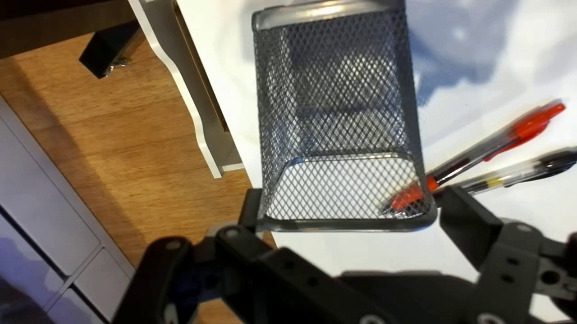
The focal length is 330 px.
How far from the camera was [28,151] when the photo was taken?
4.399ft

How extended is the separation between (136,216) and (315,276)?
5.238ft

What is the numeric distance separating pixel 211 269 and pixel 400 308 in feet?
0.203

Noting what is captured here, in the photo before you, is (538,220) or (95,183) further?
(95,183)

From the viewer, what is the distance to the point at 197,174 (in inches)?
51.46

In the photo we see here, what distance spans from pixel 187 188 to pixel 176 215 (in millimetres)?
175

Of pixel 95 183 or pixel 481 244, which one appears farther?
pixel 95 183

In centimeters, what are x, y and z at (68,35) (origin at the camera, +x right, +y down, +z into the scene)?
(-41.6, -24.2, 61.8)

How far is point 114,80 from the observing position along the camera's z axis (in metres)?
1.153

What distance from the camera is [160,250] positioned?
104 millimetres

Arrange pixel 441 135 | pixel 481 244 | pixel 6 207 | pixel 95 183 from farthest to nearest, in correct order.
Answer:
pixel 95 183 > pixel 6 207 > pixel 441 135 > pixel 481 244

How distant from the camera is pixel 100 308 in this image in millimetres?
1535

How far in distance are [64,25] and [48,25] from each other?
0.041 meters

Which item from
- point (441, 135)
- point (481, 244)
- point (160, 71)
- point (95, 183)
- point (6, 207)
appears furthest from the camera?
point (95, 183)

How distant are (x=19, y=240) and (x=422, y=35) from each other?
1.602 m

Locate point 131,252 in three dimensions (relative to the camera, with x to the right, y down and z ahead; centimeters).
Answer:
(-79.9, 44.1, 165.0)

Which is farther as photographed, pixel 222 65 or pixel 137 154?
pixel 137 154

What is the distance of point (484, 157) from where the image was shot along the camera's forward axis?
23.4 centimetres

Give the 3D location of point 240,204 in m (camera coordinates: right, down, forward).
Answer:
(-0.209, 0.166, 1.353)

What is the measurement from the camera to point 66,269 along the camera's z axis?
1.420 m

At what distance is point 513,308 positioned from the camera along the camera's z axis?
0.072 metres

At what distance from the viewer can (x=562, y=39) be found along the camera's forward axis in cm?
19.8

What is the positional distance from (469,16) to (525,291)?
177mm
